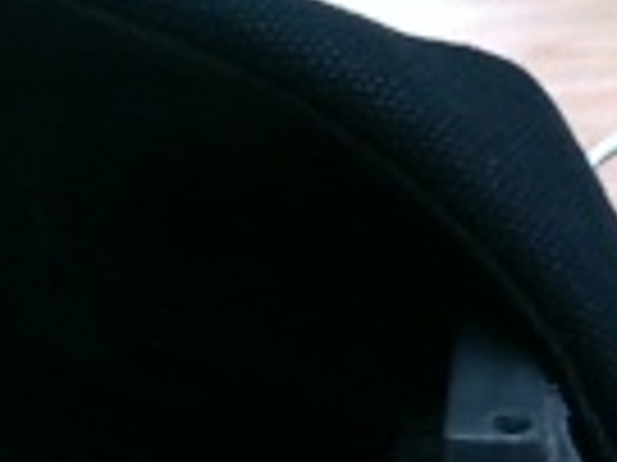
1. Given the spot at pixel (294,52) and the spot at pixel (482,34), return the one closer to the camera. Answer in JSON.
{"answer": "spot at pixel (294,52)"}
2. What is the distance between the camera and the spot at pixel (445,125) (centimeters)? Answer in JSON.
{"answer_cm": 8.4}
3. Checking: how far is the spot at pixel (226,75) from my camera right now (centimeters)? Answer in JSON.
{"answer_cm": 8.8}
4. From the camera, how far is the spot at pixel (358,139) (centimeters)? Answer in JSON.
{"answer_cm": 8.5}
